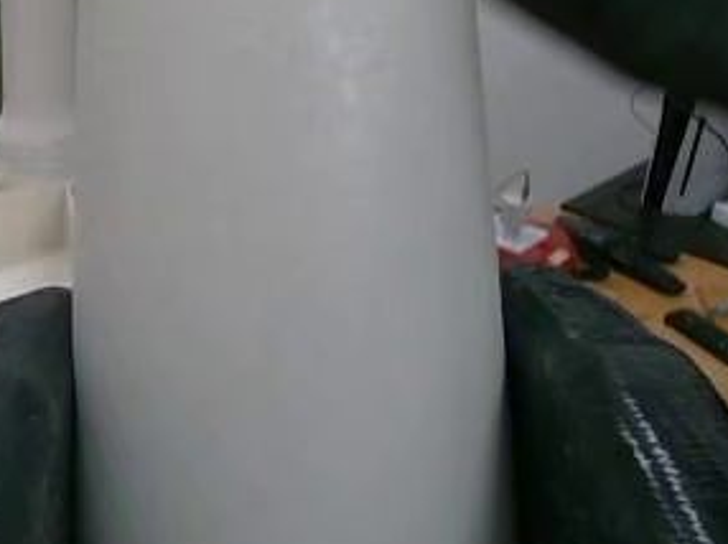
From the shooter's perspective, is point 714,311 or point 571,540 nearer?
point 571,540

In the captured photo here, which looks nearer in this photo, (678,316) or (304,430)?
(304,430)

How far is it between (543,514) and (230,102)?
3.6cm

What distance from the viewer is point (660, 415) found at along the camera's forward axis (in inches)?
2.72

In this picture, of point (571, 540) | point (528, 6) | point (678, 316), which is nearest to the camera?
point (571, 540)

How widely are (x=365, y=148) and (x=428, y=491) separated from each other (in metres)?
0.025

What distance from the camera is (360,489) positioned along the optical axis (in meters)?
0.074

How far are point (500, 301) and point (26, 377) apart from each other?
0.037m

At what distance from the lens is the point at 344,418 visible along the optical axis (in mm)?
74

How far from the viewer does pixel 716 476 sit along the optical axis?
0.065 metres

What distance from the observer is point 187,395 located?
7.4cm

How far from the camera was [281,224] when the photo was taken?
0.244 ft

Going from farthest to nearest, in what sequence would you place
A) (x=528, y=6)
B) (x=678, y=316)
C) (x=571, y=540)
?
(x=678, y=316)
(x=528, y=6)
(x=571, y=540)

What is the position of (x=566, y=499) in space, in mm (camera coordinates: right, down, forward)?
(13, 15, 71)

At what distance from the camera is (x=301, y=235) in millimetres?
75

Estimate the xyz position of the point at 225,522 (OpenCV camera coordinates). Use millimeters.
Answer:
(-10, 17, 73)

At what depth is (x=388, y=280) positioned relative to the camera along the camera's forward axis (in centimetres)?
7.6

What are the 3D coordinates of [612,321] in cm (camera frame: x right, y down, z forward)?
(1.8, 0.4, 8.0)

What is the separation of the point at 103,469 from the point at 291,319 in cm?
1.8

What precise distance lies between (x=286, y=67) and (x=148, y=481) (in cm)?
3.1

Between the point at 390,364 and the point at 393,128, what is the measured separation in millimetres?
17

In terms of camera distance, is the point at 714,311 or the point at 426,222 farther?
the point at 714,311

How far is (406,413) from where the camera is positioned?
0.076 meters
